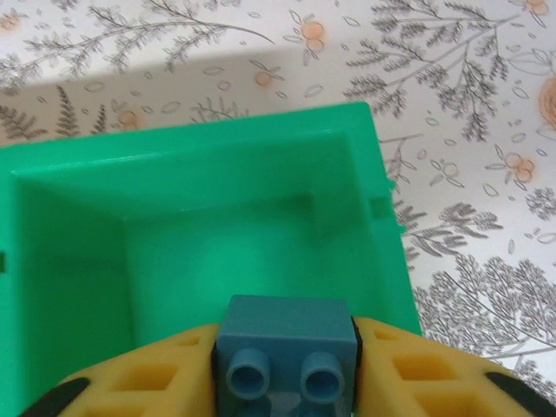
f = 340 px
Would carrying the green bin at column 217, row 252 to the blue brick at column 285, row 334 move it farther from the camera or closer to the camera?
closer
On which side of the gripper does the green bin at column 217, row 252 appear in the picture, right or left?
left
